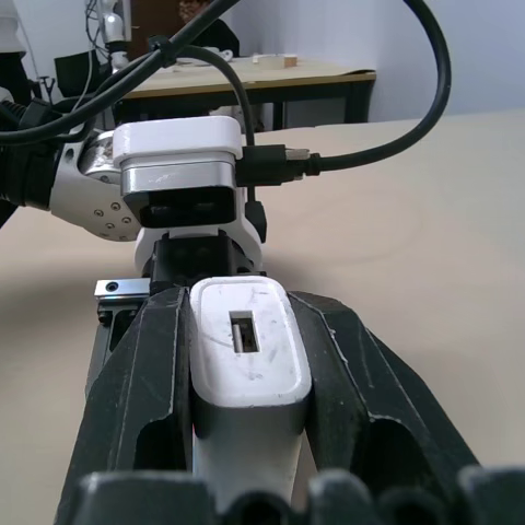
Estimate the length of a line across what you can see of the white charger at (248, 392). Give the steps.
Physical span ≈ 2.0 cm
Endpoints: (197, 394), (309, 390)
Span in the image = √((309 − 197)² + (394 − 390)²) = 112 px
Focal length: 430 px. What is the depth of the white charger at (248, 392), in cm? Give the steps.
Depth = focal length × physical span ÷ span in the image = 430 × 2.0 ÷ 112 = 7.7 cm
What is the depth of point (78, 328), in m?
0.274
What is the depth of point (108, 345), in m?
0.198
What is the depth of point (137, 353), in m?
0.067
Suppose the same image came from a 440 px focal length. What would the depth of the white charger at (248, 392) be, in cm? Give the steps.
Depth = focal length × physical span ÷ span in the image = 440 × 2.0 ÷ 112 = 7.9 cm
